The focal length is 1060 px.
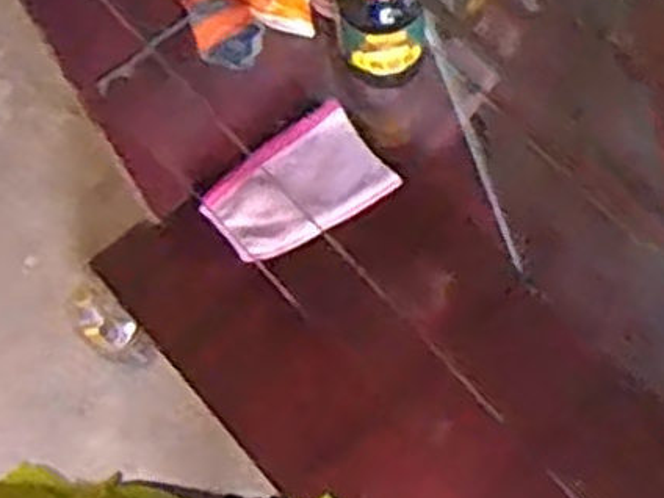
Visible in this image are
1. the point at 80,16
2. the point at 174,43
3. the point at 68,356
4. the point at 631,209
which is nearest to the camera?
the point at 80,16

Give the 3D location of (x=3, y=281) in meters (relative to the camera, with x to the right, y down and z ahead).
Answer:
(-0.667, 0.062, 2.263)

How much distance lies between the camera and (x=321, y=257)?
142.0cm

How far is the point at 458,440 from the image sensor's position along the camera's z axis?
4.274 feet

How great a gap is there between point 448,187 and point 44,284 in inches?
44.31

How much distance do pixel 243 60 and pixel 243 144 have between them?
36.8cm

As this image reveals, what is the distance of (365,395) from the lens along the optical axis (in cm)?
134.7

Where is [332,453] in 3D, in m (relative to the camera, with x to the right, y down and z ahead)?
(0.003, 0.252, 1.335)

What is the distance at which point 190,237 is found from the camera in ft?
4.765

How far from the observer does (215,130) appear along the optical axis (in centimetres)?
143.5

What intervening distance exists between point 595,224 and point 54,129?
1.496 meters

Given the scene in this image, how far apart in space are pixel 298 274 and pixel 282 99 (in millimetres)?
239

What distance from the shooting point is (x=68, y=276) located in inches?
86.68

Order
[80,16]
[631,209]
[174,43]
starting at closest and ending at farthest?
[80,16] → [631,209] → [174,43]

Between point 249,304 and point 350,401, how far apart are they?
19.3 cm

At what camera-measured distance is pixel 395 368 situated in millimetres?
1340

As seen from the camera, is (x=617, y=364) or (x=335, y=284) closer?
(x=617, y=364)

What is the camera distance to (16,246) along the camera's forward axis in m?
2.289

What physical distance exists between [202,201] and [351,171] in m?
0.208

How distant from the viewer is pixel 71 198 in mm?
2290

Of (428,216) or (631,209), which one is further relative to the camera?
(428,216)

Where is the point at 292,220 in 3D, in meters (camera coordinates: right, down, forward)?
(-0.053, -0.039, 1.432)

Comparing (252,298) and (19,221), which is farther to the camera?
(19,221)
